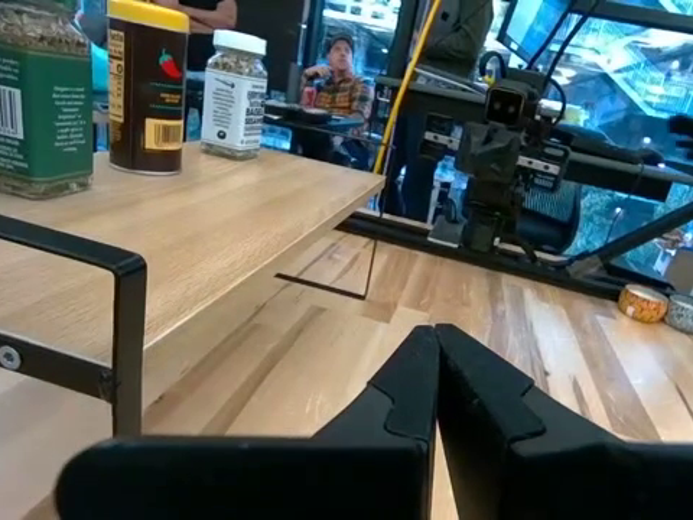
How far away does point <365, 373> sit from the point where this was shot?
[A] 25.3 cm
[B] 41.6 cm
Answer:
B
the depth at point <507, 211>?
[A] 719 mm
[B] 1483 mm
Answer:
A
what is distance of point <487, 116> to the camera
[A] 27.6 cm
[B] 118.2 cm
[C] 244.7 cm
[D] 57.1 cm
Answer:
D
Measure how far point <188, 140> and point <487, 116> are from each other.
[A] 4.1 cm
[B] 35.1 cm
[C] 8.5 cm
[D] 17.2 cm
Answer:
B
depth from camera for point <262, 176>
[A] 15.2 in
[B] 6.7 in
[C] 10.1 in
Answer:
A
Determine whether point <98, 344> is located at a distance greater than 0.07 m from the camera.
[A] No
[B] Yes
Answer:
B
